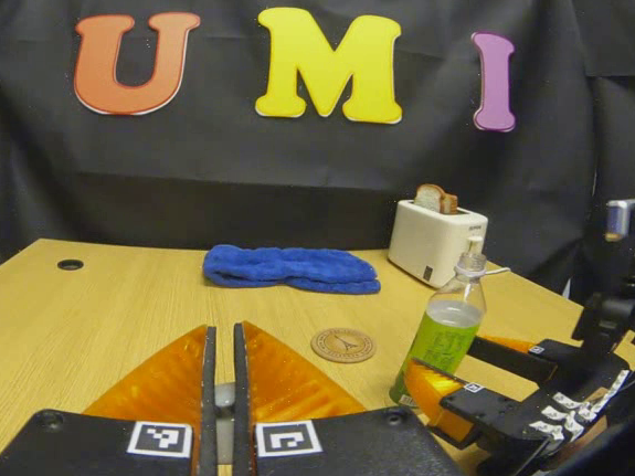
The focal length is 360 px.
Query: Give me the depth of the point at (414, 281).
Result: 0.732 meters
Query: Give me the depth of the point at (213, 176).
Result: 0.733 meters
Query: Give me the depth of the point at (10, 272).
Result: 0.472 meters
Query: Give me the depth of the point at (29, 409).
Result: 0.226 meters
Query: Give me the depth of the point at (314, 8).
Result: 0.674 meters
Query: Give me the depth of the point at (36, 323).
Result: 0.368 meters
